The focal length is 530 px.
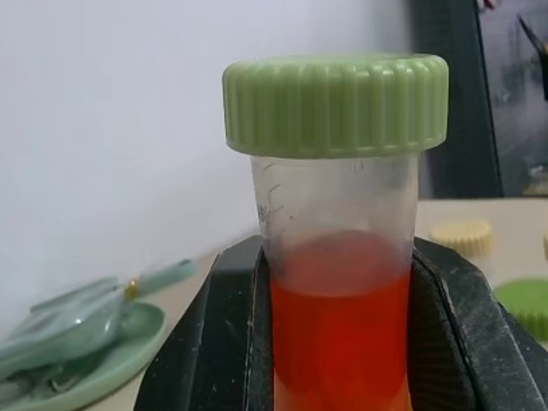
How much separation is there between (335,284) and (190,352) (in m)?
0.024

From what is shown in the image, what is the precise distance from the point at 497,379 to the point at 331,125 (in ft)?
0.118

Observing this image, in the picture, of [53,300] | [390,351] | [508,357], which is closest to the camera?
[508,357]

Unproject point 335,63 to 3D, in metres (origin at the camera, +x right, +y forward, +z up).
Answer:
(0.008, 0.068, 0.018)

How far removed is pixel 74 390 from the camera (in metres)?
0.424

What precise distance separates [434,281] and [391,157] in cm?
2.0

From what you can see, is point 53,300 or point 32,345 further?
point 53,300

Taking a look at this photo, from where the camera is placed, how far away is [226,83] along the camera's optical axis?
2.98 inches

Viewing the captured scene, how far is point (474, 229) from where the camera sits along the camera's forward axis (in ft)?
0.962

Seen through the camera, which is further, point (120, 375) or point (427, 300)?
point (120, 375)

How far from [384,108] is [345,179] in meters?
0.011

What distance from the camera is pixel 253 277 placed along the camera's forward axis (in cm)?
8.1

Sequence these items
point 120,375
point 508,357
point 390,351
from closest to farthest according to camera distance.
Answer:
point 508,357
point 390,351
point 120,375

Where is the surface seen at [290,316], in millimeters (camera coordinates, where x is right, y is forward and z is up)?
(3, 84, -18)

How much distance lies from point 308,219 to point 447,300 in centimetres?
2.2

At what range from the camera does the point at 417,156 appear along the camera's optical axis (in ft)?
0.254

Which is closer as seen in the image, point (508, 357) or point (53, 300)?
point (508, 357)

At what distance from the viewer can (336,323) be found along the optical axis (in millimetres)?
80

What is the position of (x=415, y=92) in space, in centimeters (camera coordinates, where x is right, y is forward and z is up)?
(1.9, 6.9, 1.5)

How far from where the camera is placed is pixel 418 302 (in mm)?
81

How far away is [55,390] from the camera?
444mm

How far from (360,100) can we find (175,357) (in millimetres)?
40

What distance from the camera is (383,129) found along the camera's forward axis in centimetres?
6.8
